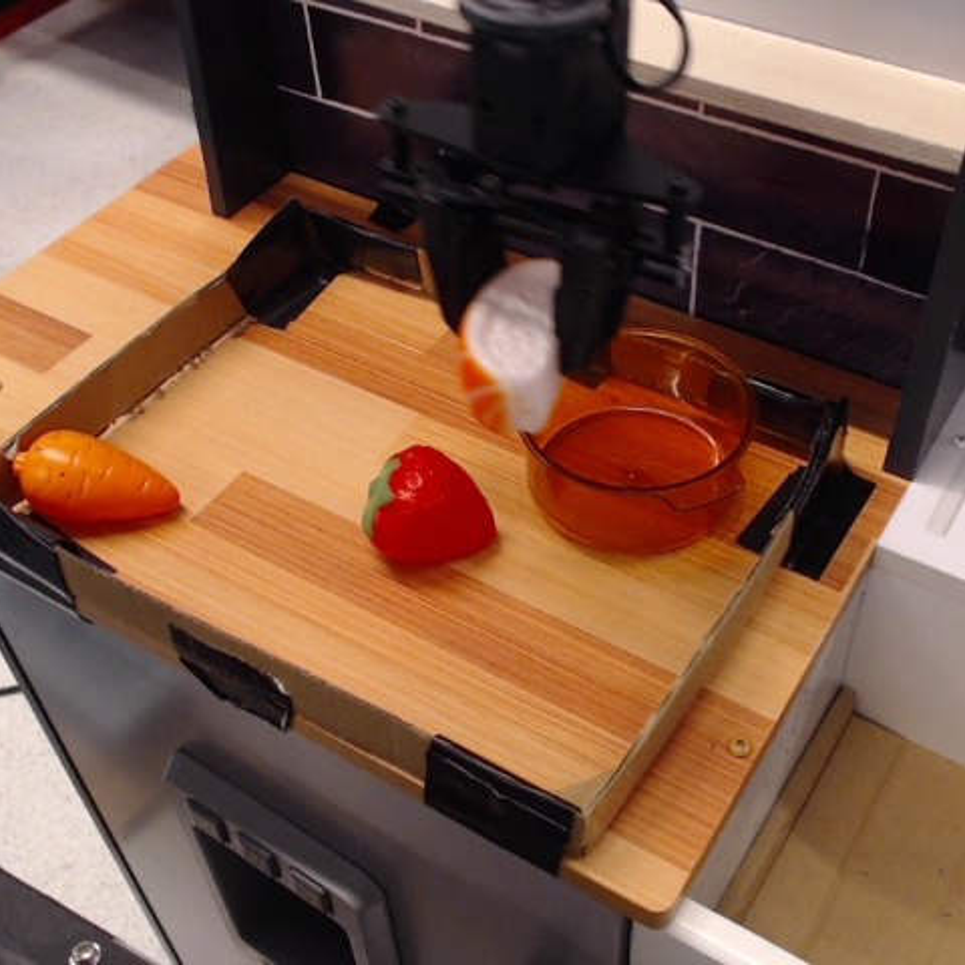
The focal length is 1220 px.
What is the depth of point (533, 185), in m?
0.35
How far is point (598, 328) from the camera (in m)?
0.37
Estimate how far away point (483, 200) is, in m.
0.38
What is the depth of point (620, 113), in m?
0.37
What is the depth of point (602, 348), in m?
0.40
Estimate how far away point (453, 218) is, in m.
0.37
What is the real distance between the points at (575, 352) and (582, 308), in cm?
1.8
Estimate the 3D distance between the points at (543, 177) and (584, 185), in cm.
1.3
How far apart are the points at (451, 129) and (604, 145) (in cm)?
4.8
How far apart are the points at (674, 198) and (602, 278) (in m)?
0.03
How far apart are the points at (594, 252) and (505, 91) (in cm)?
5.1
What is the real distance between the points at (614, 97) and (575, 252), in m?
0.05
